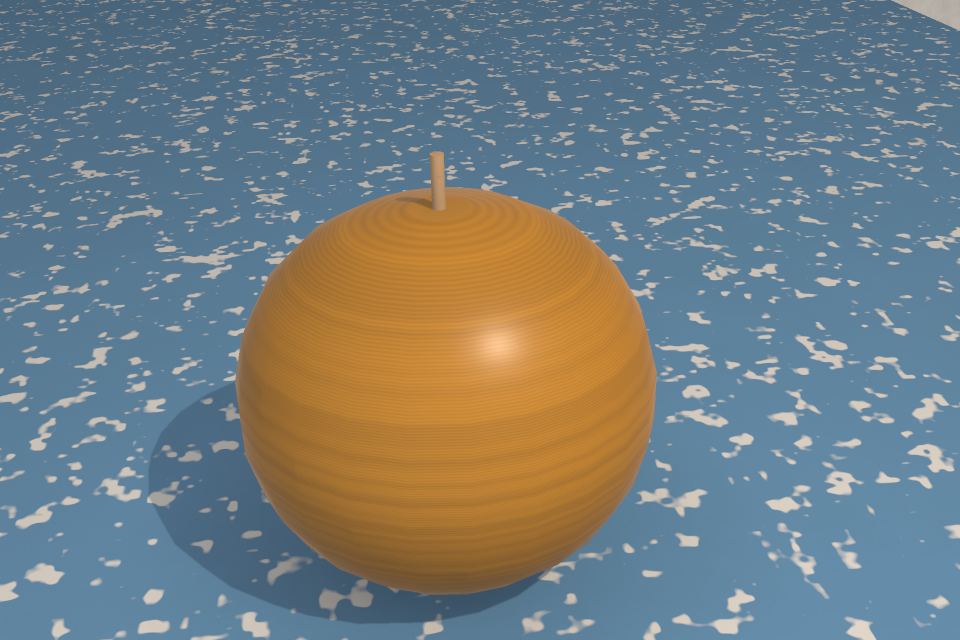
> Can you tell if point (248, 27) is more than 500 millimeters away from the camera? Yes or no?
Yes.
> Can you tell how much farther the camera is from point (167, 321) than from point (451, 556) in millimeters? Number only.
139
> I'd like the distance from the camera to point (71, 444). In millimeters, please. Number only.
268
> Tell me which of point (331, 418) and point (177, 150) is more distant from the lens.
point (177, 150)
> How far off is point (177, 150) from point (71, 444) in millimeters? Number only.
225
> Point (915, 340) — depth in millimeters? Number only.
304
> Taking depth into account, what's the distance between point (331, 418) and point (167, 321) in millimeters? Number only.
161
